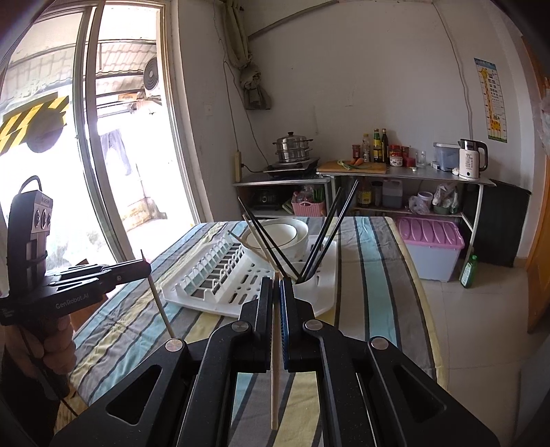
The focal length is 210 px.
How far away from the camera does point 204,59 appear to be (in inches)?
42.84

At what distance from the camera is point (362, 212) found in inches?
63.04

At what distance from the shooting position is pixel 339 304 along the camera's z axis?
353 mm

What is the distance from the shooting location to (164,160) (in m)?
2.59

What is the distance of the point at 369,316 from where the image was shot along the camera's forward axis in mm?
311

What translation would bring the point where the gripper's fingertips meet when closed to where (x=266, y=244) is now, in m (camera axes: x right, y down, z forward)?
(-0.013, -0.012, 0.236)

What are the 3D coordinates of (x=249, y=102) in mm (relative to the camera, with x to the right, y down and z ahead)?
(-207, -1103, 1576)

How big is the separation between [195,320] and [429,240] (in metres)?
1.34

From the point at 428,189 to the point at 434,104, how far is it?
68.1 centimetres

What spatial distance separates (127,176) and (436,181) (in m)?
3.38

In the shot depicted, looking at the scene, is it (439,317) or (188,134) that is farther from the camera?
(188,134)

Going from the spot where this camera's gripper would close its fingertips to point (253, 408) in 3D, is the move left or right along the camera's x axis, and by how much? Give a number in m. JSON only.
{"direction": "left", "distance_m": 0.027}

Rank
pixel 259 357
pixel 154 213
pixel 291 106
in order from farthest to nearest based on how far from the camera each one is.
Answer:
1. pixel 154 213
2. pixel 291 106
3. pixel 259 357

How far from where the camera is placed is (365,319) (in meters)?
0.31

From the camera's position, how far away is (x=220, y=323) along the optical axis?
0.35 meters

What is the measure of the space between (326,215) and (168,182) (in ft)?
7.84

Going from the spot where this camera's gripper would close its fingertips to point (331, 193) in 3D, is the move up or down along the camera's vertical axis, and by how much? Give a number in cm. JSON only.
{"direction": "up", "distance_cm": 27.6}

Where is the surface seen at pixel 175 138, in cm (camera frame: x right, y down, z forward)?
(-65.7, -61.8, 121.6)

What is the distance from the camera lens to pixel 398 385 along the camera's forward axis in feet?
0.14

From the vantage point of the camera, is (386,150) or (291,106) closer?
(386,150)

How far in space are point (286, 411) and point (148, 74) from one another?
286.7 centimetres

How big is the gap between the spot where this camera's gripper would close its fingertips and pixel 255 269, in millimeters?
368

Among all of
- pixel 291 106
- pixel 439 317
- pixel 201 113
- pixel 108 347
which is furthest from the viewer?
pixel 291 106

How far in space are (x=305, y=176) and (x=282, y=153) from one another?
0.892ft

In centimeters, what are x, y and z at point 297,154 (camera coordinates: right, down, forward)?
(17.2, -54.1, 142.8)

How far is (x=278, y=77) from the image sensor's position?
146.7cm

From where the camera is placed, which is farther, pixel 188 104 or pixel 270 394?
pixel 188 104
